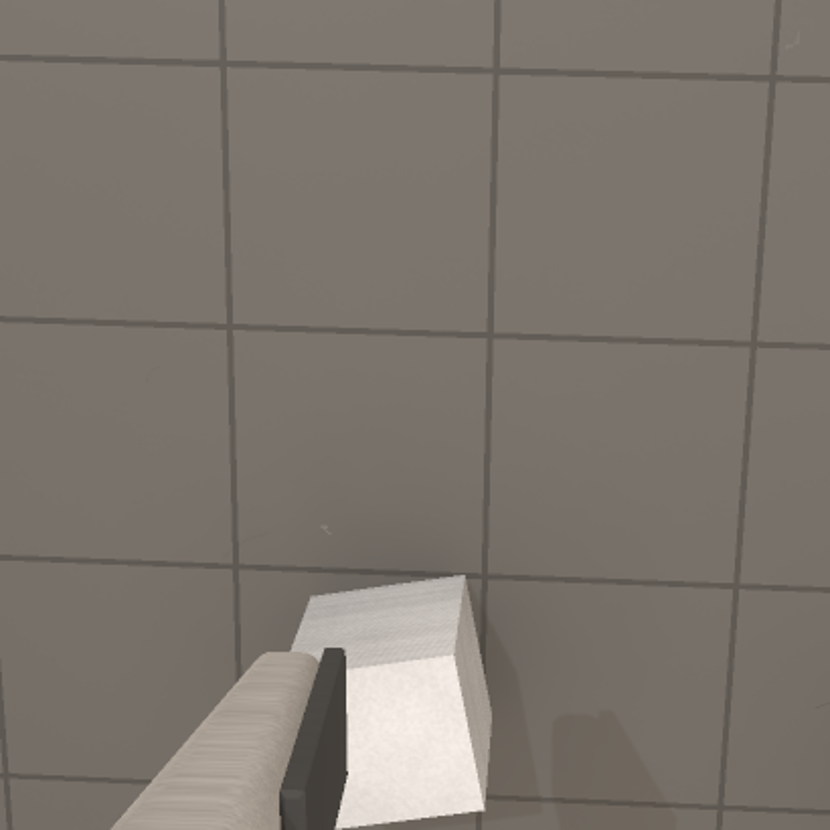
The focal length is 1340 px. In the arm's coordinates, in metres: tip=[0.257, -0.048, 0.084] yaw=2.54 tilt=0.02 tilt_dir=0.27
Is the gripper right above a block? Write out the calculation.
Block: at (407, 699)
Going straight down, the gripper lands at: (595, 423)
Offset right in the image ≈ -0.029 m
Offset up in the image ≈ -0.036 m
Image right, in the arm's axes = (cos(yaw), sin(yaw)) = (cos(2.54), sin(2.54)) = (-0.824, 0.566)
Image up, in the arm's axes = (-sin(yaw), cos(yaw)) = (-0.566, -0.824)
Move = offset right × image right + offset up × image up = -0.029 × (-0.824, 0.566) + (-0.036) × (-0.566, -0.824) = (0.044, 0.013) m
Target = tip + move = (0.257, -0.048) + (0.044, 0.013) = (0.301, -0.035) m
Length of the move = √(0.044² + 0.013²) = 0.046 m
Lined up (within 0.02 m)? 0.046 ≥ 0.02, so no
